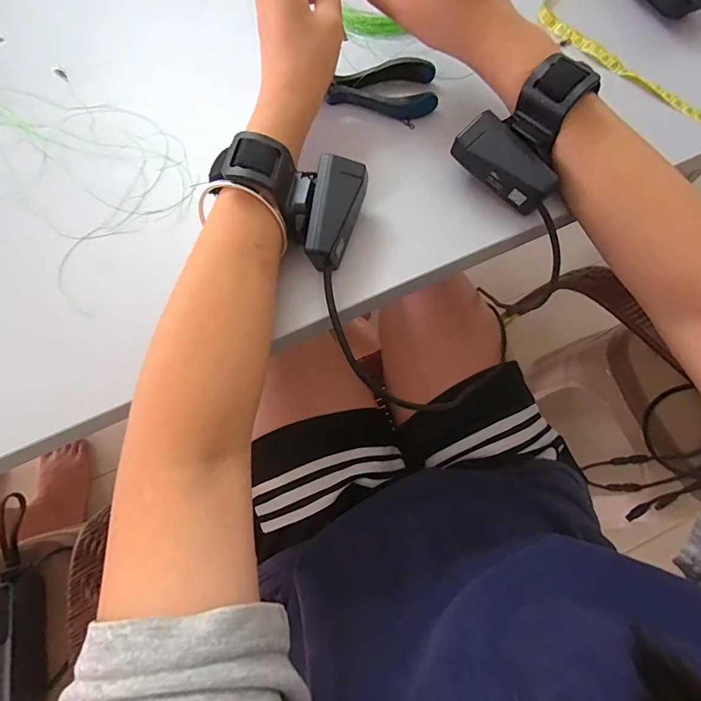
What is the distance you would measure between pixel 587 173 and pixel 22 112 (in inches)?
17.24

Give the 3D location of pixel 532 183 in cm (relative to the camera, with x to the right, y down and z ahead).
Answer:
(11.9, -10.9, 25.9)

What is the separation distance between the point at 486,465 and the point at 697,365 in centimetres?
23.8

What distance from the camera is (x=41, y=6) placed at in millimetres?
390

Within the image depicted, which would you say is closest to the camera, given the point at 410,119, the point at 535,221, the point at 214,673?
the point at 214,673

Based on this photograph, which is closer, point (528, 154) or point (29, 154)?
point (528, 154)

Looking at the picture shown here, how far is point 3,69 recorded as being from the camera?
35.9 cm

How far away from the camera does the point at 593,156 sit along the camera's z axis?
246 mm

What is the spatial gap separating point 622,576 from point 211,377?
290 millimetres

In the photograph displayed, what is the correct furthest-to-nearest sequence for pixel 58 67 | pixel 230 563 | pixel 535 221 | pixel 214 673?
pixel 58 67, pixel 535 221, pixel 230 563, pixel 214 673

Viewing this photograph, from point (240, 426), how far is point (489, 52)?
0.916ft

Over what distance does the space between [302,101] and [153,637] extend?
28.4 cm

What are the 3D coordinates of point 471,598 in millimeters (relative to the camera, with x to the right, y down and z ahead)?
(87, 174, 312)

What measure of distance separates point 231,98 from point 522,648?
419 millimetres

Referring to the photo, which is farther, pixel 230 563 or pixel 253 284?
pixel 253 284

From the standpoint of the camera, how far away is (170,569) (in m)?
0.183

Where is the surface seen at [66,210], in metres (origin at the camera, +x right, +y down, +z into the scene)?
(-0.208, -0.105, 0.312)

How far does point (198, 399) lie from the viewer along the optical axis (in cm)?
21.1

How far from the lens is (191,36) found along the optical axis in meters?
0.354

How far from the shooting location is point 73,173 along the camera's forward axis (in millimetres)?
321

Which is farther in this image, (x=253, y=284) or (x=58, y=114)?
(x=58, y=114)

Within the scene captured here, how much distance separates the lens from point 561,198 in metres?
0.278

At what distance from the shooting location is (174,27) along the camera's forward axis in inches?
14.22
